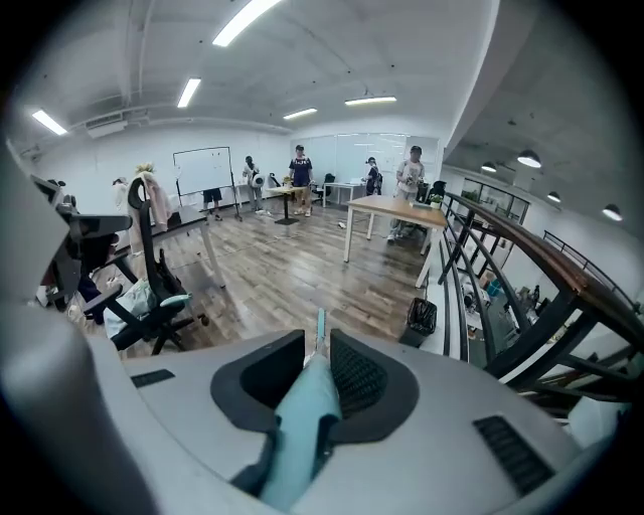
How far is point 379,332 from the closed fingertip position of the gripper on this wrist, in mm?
1214

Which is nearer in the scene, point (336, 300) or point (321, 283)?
point (336, 300)

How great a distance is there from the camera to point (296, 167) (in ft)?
10.275

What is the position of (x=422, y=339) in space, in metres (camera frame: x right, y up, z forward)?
(0.676, -0.564, 0.830)

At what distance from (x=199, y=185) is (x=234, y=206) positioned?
217.2 cm

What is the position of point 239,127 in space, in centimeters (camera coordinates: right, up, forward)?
(-272.9, 432.7, 385.4)

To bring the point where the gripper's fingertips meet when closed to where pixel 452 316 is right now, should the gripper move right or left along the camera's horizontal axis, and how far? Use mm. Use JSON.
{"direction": "right", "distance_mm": 996}

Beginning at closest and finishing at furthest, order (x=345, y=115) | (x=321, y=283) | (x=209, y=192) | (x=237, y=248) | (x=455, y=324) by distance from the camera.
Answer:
(x=455, y=324) < (x=321, y=283) < (x=237, y=248) < (x=209, y=192) < (x=345, y=115)

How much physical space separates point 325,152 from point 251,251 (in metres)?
4.620

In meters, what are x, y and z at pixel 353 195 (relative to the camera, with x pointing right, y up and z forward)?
(1.060, 1.938, 4.678)

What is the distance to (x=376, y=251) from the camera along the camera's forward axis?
7.205ft

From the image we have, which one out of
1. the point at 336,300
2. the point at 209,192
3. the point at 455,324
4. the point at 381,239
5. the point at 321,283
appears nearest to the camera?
the point at 455,324

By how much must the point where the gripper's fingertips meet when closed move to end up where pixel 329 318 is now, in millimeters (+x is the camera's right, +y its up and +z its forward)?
(78, -468, 1091)

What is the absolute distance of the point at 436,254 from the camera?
76.92 inches

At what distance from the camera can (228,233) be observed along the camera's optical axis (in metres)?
2.684

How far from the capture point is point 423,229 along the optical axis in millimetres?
2962

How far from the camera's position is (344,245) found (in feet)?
7.640

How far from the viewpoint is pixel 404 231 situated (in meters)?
2.931

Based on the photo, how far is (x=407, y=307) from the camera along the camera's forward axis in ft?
4.211

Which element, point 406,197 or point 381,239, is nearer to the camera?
point 406,197

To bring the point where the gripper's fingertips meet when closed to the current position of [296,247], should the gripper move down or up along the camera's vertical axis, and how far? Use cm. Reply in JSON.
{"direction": "up", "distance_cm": 16.3}

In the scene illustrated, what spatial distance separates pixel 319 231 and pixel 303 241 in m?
0.515

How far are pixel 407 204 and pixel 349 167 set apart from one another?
11.983 ft

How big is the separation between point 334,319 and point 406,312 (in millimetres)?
666

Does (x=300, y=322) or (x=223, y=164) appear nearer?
(x=300, y=322)

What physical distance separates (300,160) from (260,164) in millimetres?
2868

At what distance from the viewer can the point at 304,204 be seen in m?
3.682
